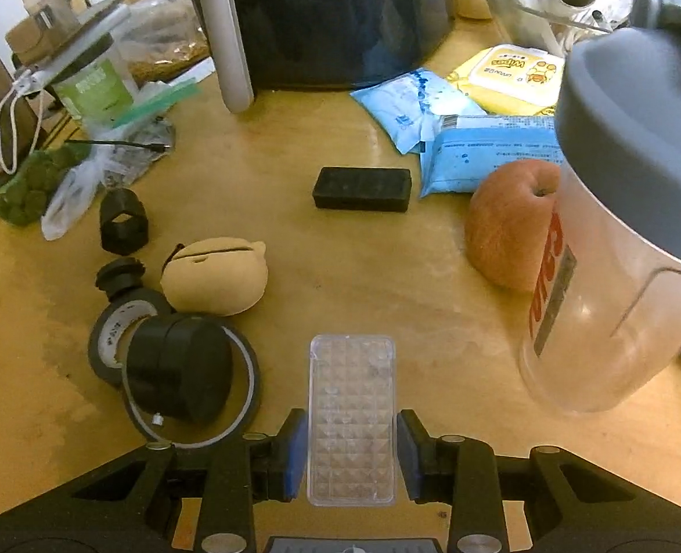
**Question:** Using depth, how far is the spot at (x=349, y=485) from the spot at (x=457, y=215)?
A: 0.927 m
B: 0.215 m
C: 0.447 m
D: 1.923 m
**Answer:** B: 0.215 m

**Question:** Depth estimate for the spot at (x=361, y=37), please.
A: 0.232 m
B: 0.367 m
C: 0.147 m
**Answer:** B: 0.367 m

**Question:** Find the depth of the spot at (x=457, y=215).
A: 0.296 m
B: 0.138 m
**Answer:** A: 0.296 m

**Question:** What is the range offset of the spot at (x=619, y=444) behind the spot at (x=349, y=485)?
A: 0.059 m
B: 0.088 m
**Answer:** A: 0.059 m

